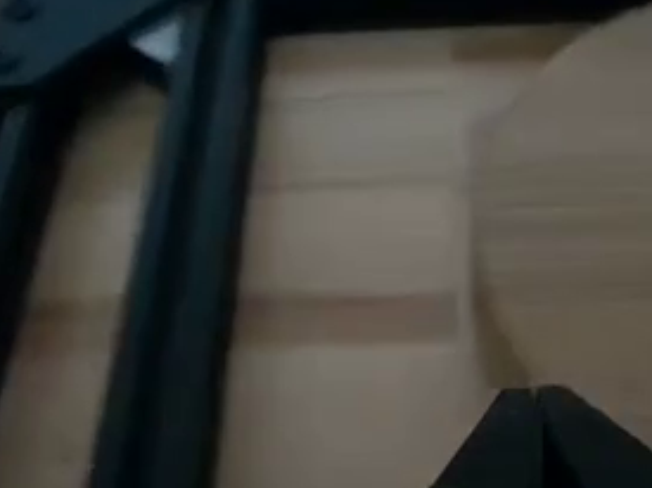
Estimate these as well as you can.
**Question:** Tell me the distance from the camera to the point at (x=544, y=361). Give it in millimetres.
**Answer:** Seen from the camera, the point at (x=544, y=361) lies at a depth of 142 mm.

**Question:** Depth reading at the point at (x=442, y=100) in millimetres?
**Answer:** The point at (x=442, y=100) is at a depth of 225 mm.

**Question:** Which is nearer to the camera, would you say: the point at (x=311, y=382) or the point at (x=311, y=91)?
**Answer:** In the comparison between the point at (x=311, y=382) and the point at (x=311, y=91), the closer to the camera is the point at (x=311, y=382).

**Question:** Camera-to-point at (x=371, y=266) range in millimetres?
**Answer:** The distance from the camera to the point at (x=371, y=266) comes out to 198 mm.

